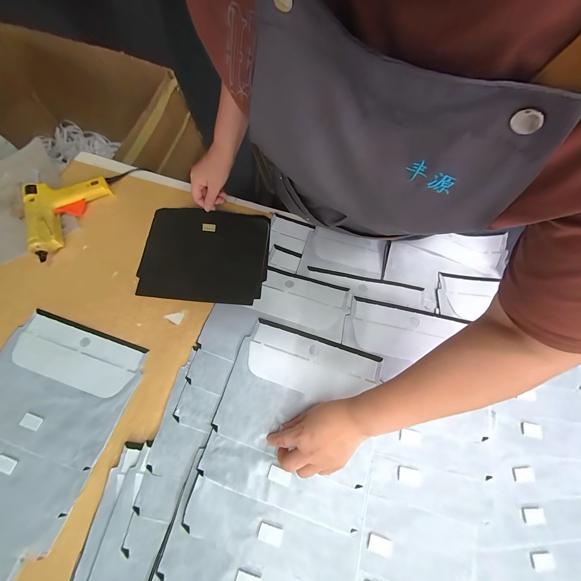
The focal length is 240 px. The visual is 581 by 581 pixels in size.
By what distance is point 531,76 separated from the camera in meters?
0.128

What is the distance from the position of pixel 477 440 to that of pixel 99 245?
793 millimetres

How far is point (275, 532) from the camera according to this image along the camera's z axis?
0.348 meters

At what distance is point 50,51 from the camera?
3.168 feet

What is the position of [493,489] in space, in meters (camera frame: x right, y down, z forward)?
(0.310, 0.305, 0.373)

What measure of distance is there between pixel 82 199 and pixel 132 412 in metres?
0.456

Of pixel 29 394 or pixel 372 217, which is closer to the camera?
pixel 372 217

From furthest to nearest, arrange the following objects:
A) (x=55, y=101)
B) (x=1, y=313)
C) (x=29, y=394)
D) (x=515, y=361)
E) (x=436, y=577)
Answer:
(x=55, y=101)
(x=1, y=313)
(x=29, y=394)
(x=436, y=577)
(x=515, y=361)

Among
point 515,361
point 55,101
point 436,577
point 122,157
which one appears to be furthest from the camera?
point 55,101

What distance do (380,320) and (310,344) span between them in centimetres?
13.8

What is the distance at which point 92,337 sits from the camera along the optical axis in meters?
0.455

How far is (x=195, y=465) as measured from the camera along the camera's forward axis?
0.382 metres

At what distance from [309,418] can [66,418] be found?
16.13 inches

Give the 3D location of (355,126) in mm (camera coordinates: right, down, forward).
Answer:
(54, -137, 203)

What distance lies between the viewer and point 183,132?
97.9cm

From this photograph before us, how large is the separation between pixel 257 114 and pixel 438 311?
44.3 centimetres

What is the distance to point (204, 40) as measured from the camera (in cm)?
22.3

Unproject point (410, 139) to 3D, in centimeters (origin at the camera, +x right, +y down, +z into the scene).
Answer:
(9.1, -11.5, 18.5)

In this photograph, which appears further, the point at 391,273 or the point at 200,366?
the point at 391,273

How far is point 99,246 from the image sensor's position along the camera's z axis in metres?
0.518

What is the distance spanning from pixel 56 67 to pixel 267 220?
4.184 feet

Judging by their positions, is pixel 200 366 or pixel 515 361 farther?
pixel 200 366

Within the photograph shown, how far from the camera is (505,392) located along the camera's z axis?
0.249 metres
